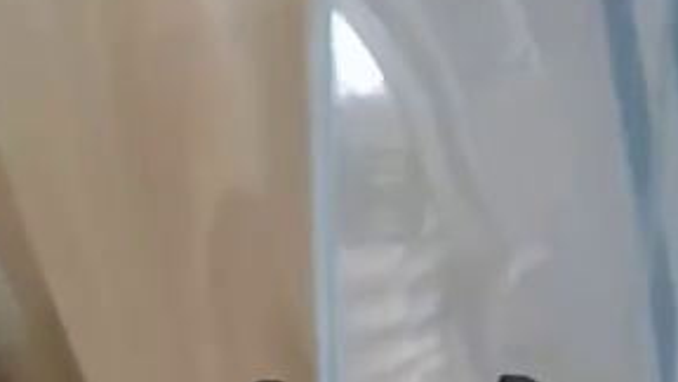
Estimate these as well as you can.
The distance between the camera and the spot at pixel <384, 147> comes out to 24.9 centimeters.
Relative to the camera, the spot at pixel <90, 64> sits at a depth of 23.0 centimeters.
Comparing how far the spot at pixel <38, 338> and the spot at pixel <175, 3> are from the camera, the nearer is the spot at pixel <175, 3>.
The spot at pixel <509, 215> lies at roughly 26.1 centimeters from the camera.
The spot at pixel <389, 107> sits 24.7 centimeters from the camera.
